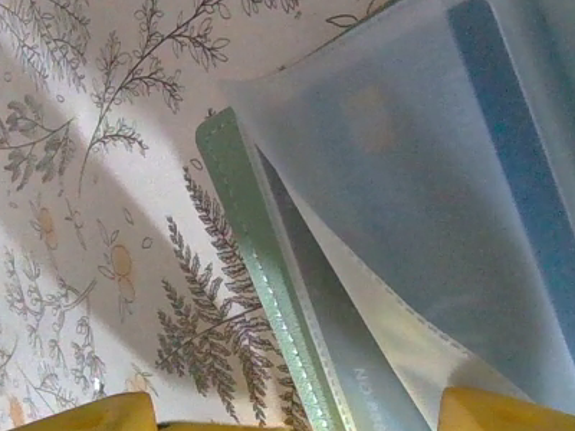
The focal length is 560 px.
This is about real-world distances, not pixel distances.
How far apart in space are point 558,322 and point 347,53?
59 millimetres

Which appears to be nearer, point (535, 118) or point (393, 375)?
point (535, 118)

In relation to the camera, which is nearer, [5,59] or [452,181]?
[452,181]

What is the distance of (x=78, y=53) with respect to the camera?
0.610 ft

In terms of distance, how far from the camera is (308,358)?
0.433 ft

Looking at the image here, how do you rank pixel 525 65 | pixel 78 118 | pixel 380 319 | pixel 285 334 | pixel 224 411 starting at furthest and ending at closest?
1. pixel 78 118
2. pixel 224 411
3. pixel 285 334
4. pixel 380 319
5. pixel 525 65

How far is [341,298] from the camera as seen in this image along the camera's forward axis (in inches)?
4.71

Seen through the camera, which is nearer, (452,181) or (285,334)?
(452,181)

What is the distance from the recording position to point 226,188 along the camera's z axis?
5.67 inches

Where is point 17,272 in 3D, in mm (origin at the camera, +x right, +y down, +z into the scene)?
(-126, 27, 262)

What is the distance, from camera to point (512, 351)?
0.300ft

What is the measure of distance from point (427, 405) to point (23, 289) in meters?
0.216

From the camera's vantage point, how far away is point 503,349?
92mm

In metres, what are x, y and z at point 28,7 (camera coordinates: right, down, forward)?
(-0.096, -0.077, 0.206)

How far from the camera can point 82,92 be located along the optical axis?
0.189 metres

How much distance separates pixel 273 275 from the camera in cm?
13.7

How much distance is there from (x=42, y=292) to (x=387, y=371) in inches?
7.23

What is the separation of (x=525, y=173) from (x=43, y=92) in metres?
0.182

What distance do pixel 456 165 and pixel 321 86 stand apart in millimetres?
34

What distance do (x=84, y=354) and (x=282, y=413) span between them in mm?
114

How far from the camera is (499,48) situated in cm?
8.5

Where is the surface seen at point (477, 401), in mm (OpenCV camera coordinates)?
(28, 28, 83)

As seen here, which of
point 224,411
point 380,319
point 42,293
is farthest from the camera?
point 42,293
